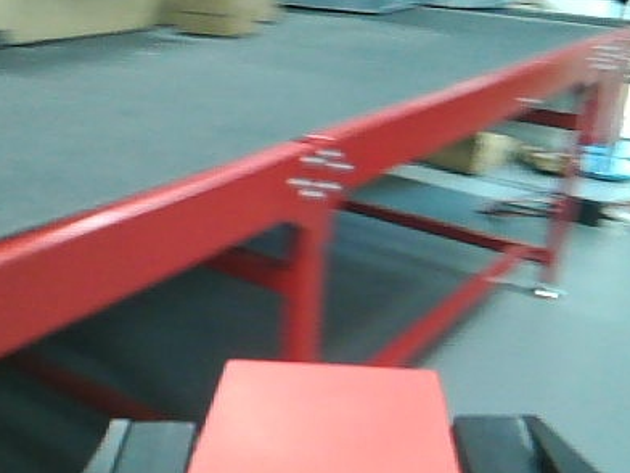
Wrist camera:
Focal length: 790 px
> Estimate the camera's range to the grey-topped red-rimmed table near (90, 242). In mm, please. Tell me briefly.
The camera sees the grey-topped red-rimmed table near (90, 242) at a depth of 822 millimeters.
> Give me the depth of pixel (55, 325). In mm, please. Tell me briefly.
The camera sees pixel (55, 325) at a depth of 778 millimeters.
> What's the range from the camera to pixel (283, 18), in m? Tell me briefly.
The range from the camera to pixel (283, 18) is 2.282 meters.
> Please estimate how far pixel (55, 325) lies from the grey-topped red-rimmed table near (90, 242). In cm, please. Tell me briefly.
Between pixel (55, 325) and the grey-topped red-rimmed table near (90, 242), the distance is 9.6 centimeters.
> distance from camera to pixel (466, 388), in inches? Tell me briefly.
The distance between the lens and pixel (466, 388) is 77.6 inches.
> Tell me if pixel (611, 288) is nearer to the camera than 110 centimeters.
no
